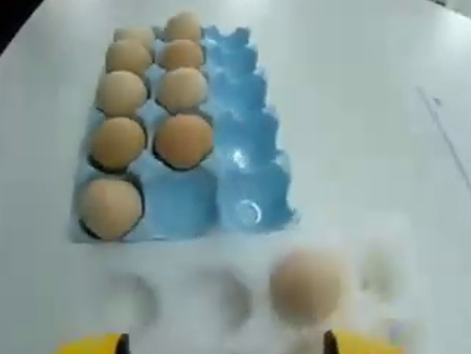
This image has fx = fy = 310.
Q: Using clock directions with 12 straight ahead, is the smooth brown egg seen at (121, 93) nearer 9 o'clock or 3 o'clock for someone behind the camera facing the same way?
A: 9 o'clock
Q: Is the smooth brown egg seen at (121, 93) closer to the right or left edge of the photo?
A: left
